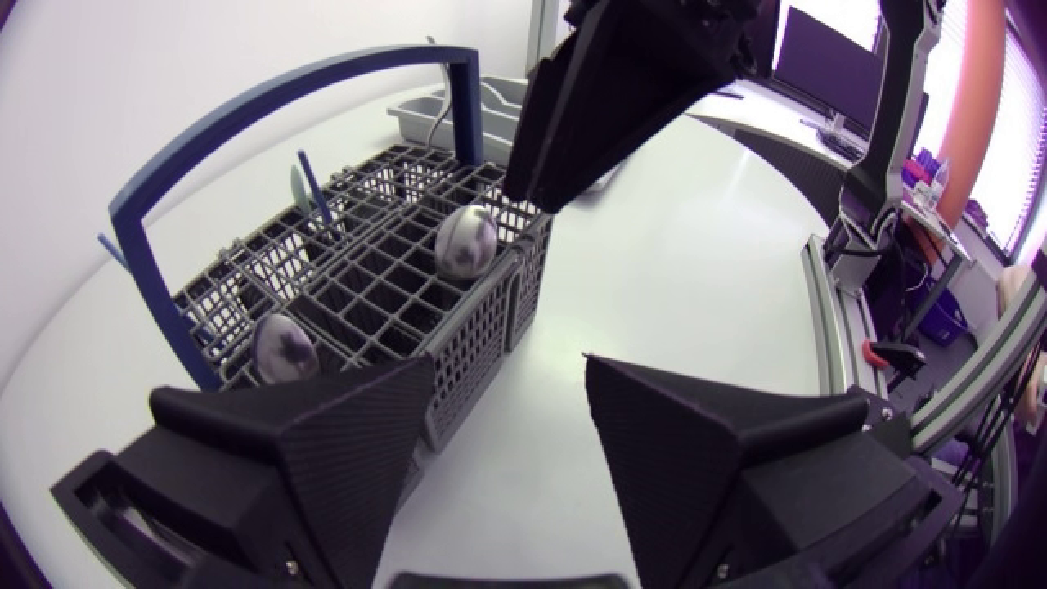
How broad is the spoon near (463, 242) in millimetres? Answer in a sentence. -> My estimate is 30 mm.
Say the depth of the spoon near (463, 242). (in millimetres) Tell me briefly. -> Estimated at 170 mm.
